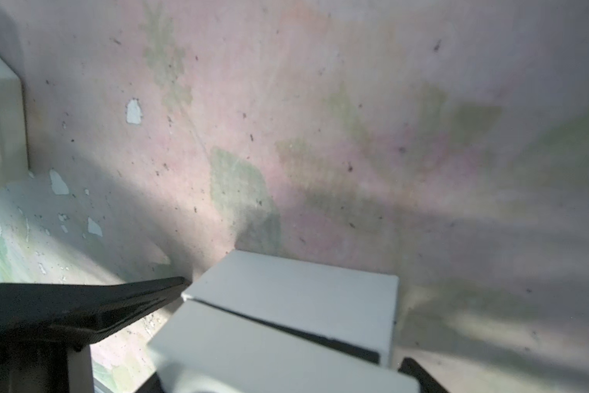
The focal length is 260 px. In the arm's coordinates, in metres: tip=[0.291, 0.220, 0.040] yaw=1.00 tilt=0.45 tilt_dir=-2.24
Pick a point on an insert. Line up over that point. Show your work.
Insert: at (288, 376)
Going straight down, the gripper lands at: (311, 316)
Gap right in the picture: about 0.011 m (measured parallel to the ground, though from here the point appears left of the landing spot)
Gap up in the picture: about 0.027 m (measured parallel to the ground, though from here the point appears below the landing spot)
Picture right, in the arm's axes = (cos(yaw), sin(yaw)) = (cos(1.00), sin(1.00)) = (0.540, 0.841)
Picture up, in the arm's axes = (-sin(yaw), cos(yaw)) = (-0.841, 0.540)
Move = gap right * picture right + gap up * picture up = 0.011 * (0.540, 0.841) + 0.027 * (-0.841, 0.540) = (-0.017, 0.024) m
New position = tip + move = (0.291, 0.220) + (-0.017, 0.024) = (0.274, 0.244) m
Distance to move = sqrt((-0.017)^2 + 0.024^2) = 0.029 m
Already lined up (within 0.02 m)? 0.029 >= 0.02, so no
